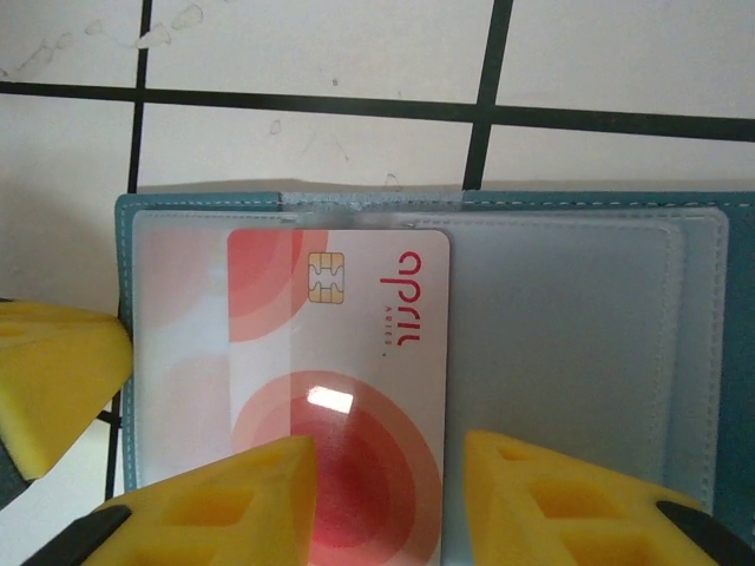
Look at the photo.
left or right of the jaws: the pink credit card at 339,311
left
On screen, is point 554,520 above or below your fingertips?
below
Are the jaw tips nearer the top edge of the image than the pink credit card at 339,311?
no
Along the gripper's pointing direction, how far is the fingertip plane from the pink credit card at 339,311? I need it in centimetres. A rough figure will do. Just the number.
2
